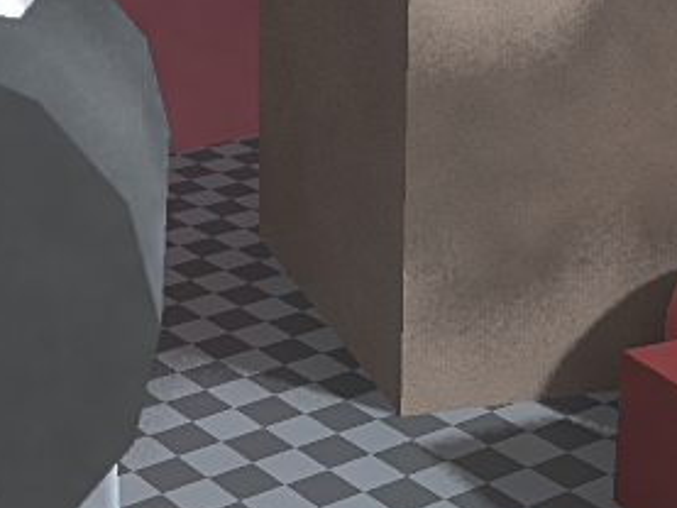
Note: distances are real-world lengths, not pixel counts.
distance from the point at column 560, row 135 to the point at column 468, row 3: 66 mm
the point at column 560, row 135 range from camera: 640 mm
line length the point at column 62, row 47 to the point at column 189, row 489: 320 mm
